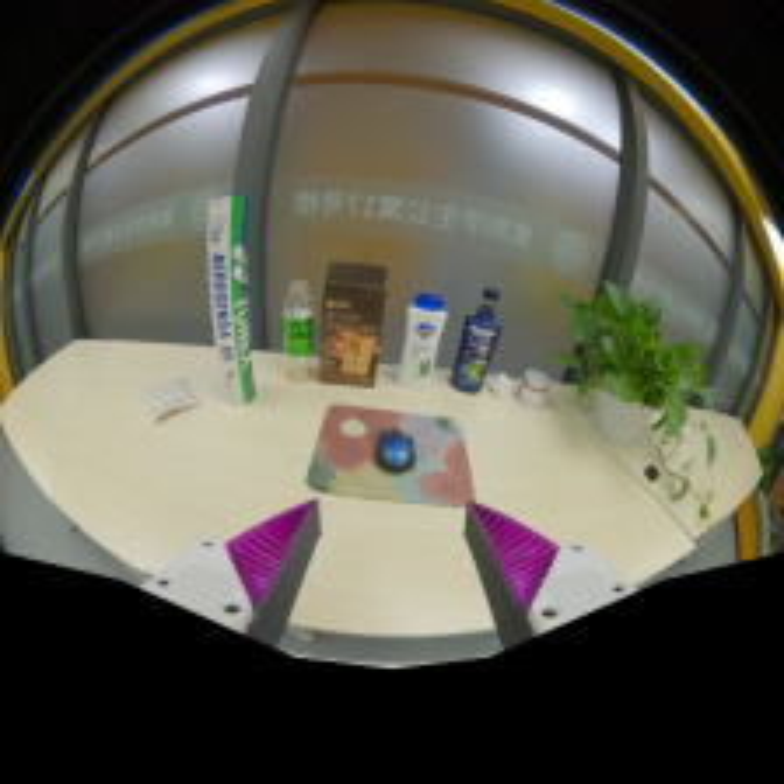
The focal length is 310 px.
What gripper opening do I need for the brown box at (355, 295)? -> Approximately 10.7 cm.
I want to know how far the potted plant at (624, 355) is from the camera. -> Roughly 50.1 cm from the viewpoint.
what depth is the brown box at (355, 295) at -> I'd say 53.7 cm.
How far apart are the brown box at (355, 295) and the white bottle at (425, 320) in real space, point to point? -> They're about 14.3 cm apart.
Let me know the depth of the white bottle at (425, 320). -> Its depth is about 58.1 cm.
